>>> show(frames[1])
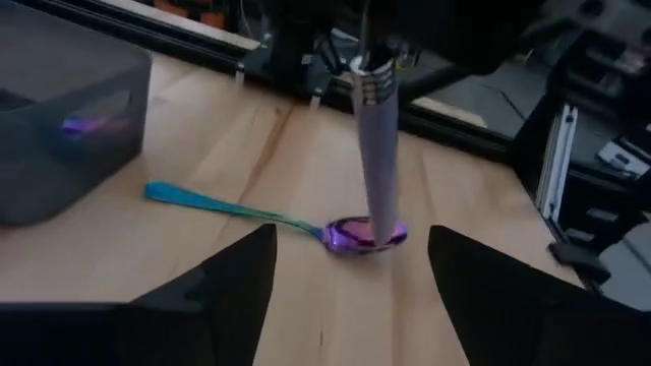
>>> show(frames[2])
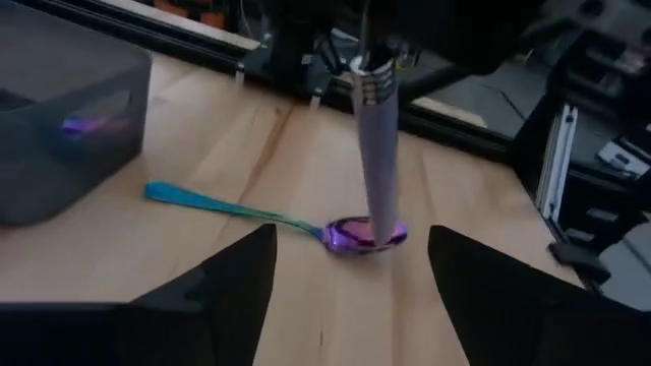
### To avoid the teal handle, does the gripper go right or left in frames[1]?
right

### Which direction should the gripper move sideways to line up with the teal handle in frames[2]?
left

